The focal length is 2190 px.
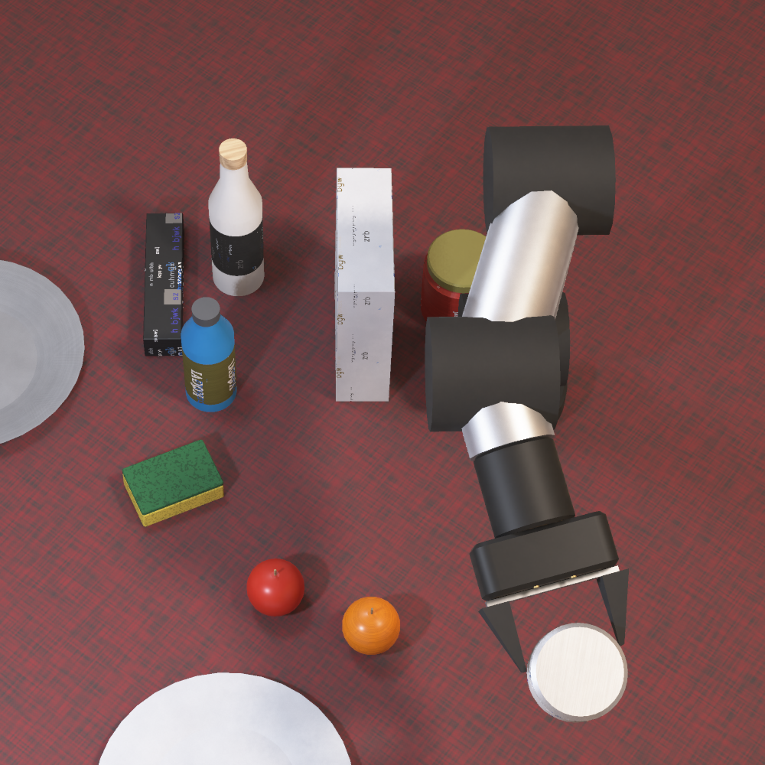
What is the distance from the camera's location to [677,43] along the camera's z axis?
108.99 inches

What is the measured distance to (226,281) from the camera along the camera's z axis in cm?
251.6

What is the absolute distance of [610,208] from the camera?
2004mm

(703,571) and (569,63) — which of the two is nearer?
(703,571)

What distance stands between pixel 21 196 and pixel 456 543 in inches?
27.09

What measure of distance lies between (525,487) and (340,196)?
55.8cm

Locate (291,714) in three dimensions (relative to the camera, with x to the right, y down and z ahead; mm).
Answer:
(-93, 339, 2237)

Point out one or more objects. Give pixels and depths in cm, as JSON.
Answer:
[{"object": "bottle", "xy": [209, 357], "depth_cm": 235.6}, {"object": "box", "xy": [164, 284], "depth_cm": 249.8}]

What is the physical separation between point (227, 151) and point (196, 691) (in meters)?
0.576

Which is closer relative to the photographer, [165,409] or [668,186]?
[165,409]

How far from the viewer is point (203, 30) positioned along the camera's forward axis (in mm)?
2758

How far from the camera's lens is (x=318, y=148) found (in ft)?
8.724

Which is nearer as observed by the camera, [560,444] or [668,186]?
[560,444]

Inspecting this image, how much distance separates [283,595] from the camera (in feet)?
7.449

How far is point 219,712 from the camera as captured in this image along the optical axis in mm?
2240

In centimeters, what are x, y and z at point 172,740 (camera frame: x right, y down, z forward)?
(-21.3, 36.3, 222.4)

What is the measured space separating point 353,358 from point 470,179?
36.1 cm

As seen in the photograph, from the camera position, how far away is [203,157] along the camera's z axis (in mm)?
2646
